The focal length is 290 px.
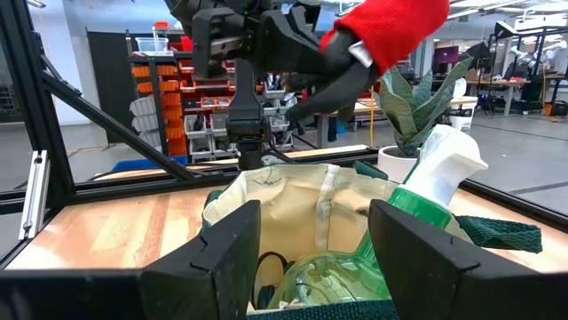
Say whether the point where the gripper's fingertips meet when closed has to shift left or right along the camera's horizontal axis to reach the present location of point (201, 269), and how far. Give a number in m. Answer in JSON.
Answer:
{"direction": "left", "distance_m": 0.028}

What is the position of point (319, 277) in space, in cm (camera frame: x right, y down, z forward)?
(2.0, 7.1, 17.7)

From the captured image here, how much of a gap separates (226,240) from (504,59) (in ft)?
20.79

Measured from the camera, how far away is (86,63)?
4229mm

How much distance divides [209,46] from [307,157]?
506 millimetres

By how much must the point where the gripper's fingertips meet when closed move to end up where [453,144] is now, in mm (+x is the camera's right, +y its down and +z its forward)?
(89, -29, 60)

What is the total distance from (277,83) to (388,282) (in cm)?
220.8

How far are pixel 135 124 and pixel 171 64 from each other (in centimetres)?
60.1

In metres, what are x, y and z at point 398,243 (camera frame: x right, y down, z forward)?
(0.033, 0.024, 0.083)

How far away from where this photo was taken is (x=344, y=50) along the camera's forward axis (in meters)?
0.26

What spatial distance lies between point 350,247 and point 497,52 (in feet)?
20.24

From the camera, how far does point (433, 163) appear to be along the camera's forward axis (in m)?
0.17

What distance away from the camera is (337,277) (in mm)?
173

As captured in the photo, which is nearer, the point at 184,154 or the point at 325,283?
the point at 325,283

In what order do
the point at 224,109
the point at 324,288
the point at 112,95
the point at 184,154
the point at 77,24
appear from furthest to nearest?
the point at 77,24
the point at 112,95
the point at 184,154
the point at 224,109
the point at 324,288

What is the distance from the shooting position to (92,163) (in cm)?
334.6

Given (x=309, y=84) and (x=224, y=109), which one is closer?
(x=309, y=84)

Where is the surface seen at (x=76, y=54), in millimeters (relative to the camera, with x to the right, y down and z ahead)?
(-3077, -1578, 4184)

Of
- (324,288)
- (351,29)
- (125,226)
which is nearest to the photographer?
(324,288)

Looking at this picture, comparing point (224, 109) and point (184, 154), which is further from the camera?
point (184, 154)

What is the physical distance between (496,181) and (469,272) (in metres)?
3.32

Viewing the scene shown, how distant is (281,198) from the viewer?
255 mm

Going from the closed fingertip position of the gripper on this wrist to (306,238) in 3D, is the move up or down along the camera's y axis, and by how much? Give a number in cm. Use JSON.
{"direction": "down", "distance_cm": 5.4}

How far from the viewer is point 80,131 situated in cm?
449.5

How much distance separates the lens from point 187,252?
0.07 m

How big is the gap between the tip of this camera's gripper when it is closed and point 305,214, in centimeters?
15.9

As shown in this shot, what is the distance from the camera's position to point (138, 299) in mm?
36
